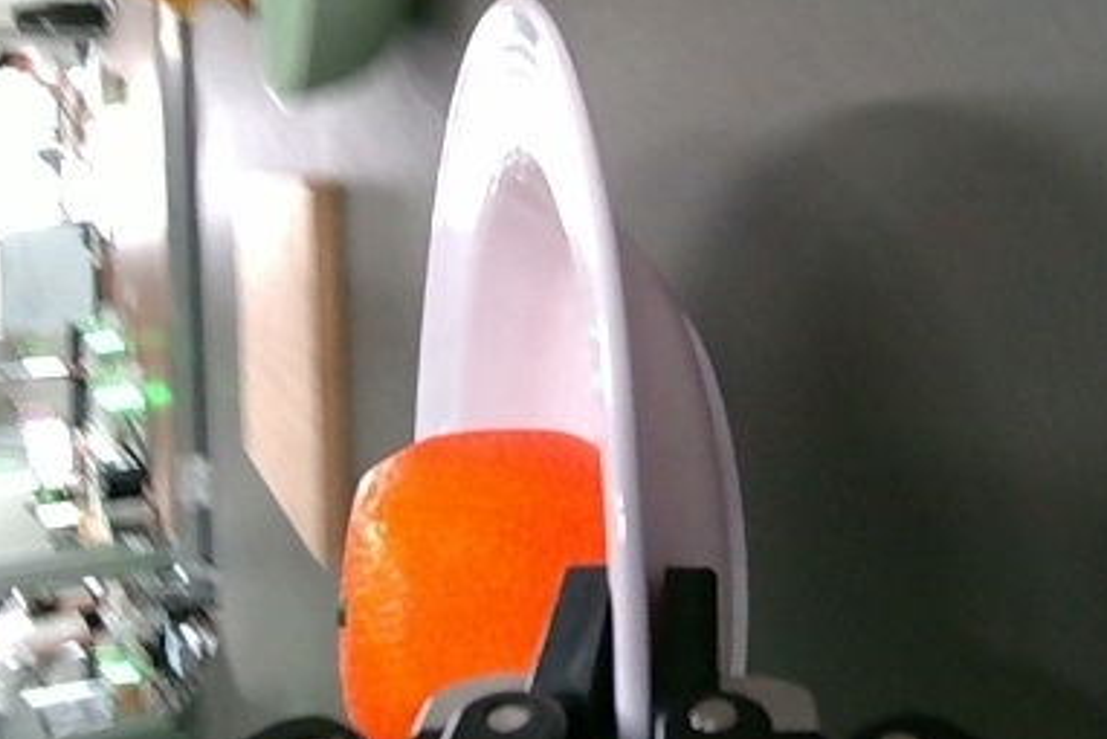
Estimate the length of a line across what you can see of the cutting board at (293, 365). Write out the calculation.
Actual size ≈ 23.9 cm
Endpoints: (286, 176), (301, 538)
Size in the image = √((301 - 286)² + (538 - 176)²) = 362 px
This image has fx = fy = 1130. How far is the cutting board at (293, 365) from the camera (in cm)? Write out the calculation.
Depth = focal length · actual size / size in the image = 1130 · 23.9 / 362 = 74.6 cm
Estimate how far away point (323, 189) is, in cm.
66.0
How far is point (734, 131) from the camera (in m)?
0.274
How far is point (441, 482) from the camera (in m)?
0.203
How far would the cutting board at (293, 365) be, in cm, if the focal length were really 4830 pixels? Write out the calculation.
Depth = focal length · actual size / size in the image = 4830 · 23.9 / 362 = 318.9 cm
